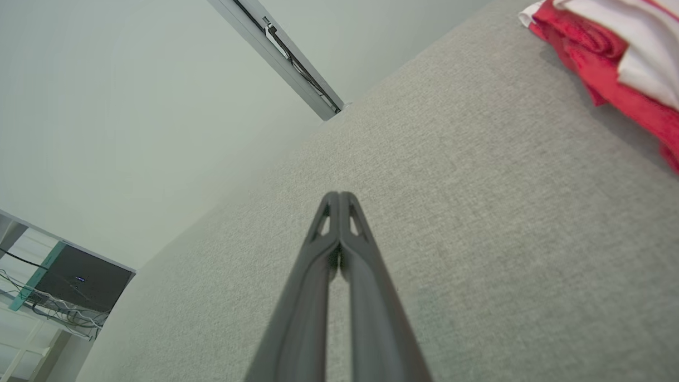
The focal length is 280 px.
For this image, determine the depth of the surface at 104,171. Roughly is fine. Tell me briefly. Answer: Roughly 752 mm.
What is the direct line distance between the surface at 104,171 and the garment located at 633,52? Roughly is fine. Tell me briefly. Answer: Just about 1021 mm.
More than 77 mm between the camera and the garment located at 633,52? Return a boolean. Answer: true
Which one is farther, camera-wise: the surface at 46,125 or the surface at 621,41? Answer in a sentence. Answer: The surface at 46,125 is further away.
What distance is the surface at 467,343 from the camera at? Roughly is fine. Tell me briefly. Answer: 123 mm or so.
